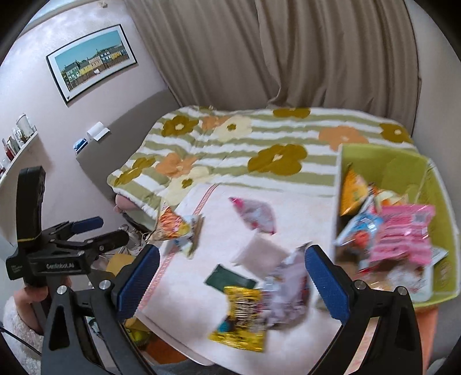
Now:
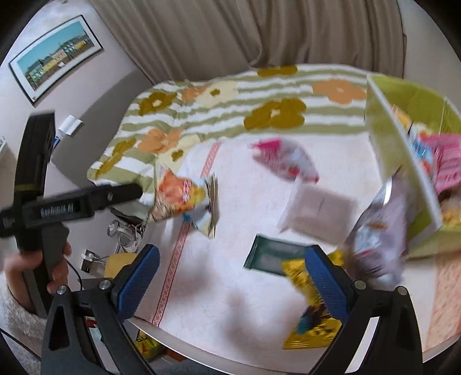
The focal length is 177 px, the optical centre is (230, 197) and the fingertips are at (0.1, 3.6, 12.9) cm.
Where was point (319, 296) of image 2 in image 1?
[236, 311]
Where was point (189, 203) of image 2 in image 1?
[177, 233]
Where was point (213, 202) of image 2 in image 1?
[196, 235]
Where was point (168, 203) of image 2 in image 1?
[164, 230]
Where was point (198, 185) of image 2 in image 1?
[187, 222]
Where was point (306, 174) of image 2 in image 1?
[263, 228]
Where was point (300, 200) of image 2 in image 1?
[250, 247]
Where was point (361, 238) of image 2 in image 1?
[266, 283]
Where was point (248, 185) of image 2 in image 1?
[223, 227]
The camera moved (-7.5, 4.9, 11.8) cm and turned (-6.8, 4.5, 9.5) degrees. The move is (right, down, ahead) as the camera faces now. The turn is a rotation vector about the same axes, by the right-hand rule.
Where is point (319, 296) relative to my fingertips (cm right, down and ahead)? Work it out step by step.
In image 1: (236, 311)
Lens distortion: too large to triangulate
Estimated depth ≈ 15.2 cm
Right of the camera ≈ 9.7 cm
Down from the camera ≈ 10.7 cm
Offset = (right, down, depth) - fingertips = (9.7, 10.7, 15.2) - (0.1, 3.6, 12.9) = (9.6, 7.1, 2.3) cm
If I closed now, would that point be between the fingertips? no
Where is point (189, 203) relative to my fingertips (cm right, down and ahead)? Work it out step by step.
In image 1: (177, 233)
Lens distortion: too large to triangulate
Estimated depth ≈ 25.3 cm
Right of the camera = (x - centre x) · depth / focal length = (189 - 230) · 25.3 / 177 = -5.9 cm
Down from the camera = (y - centre y) · depth / focal length = (203 - 197) · 25.3 / 177 = 0.9 cm
Offset = (right, down, depth) - fingertips = (-5.9, 0.9, 25.3) - (0.1, 3.6, 12.9) = (-6.0, -2.7, 12.4) cm
If I closed now, would that point be between the fingertips? no
